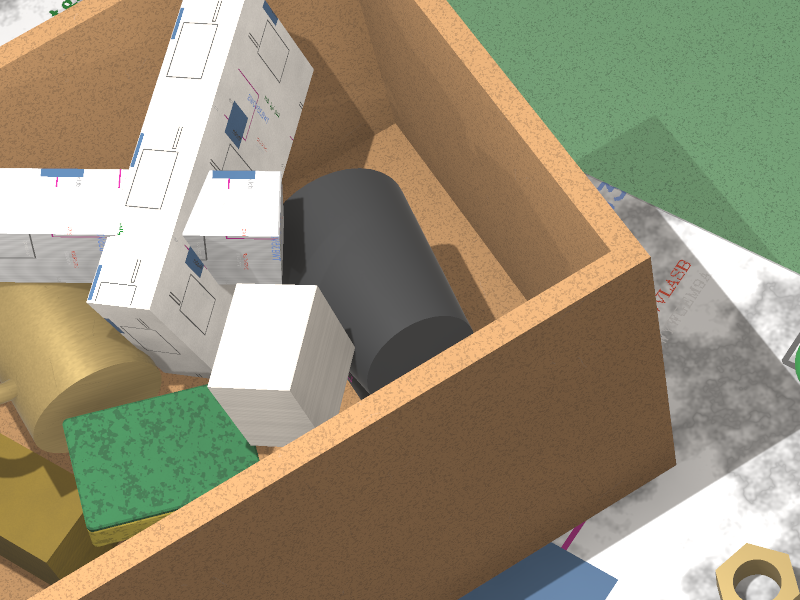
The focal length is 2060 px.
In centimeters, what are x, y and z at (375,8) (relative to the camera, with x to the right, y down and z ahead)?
(-1.3, -16.0, 112.9)

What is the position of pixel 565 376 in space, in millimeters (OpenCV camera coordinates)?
(78, 36, 976)

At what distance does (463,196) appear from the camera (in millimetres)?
1189

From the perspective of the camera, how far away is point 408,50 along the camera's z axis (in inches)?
43.65

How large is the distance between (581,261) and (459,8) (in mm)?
1519

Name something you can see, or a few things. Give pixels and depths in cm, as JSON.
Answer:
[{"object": "block", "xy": [280, 362], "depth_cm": 95.8}, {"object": "cup", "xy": [372, 272], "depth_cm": 102.8}]

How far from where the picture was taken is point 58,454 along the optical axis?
3.889 ft

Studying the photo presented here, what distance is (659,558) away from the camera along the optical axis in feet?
3.592

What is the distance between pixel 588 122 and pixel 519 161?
137.8cm

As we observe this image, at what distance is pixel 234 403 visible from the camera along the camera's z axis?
0.973 meters

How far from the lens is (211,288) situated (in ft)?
3.399

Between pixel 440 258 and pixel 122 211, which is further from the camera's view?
pixel 440 258

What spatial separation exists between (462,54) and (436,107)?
0.382 feet

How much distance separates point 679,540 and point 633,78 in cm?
135.5

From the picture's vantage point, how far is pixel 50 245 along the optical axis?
39.78 inches

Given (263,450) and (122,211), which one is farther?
(263,450)

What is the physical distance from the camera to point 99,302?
3.248 feet

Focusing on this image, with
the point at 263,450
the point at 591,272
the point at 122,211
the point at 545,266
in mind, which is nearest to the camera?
the point at 591,272
